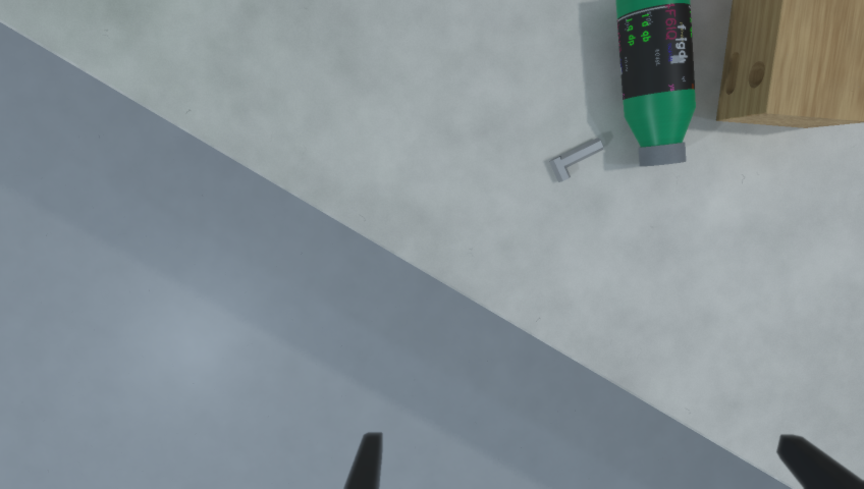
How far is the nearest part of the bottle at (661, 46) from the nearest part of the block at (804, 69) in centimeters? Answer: 3.0 centimeters
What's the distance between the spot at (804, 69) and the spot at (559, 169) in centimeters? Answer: 15.9 centimeters
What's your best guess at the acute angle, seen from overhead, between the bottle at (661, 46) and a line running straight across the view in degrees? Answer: 83°
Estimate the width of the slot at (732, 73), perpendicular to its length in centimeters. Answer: 1.2 centimeters
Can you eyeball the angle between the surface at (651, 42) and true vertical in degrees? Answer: 61°
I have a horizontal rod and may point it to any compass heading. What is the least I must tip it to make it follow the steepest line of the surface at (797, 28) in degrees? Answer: 0°
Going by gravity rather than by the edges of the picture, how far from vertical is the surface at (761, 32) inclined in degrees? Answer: 0°
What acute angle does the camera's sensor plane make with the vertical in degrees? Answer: 82°
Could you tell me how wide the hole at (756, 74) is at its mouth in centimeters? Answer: 1.7 centimeters
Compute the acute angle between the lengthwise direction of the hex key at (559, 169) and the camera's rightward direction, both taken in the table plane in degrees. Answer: 26°
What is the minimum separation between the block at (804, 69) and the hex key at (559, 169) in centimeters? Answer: 8.6 centimeters
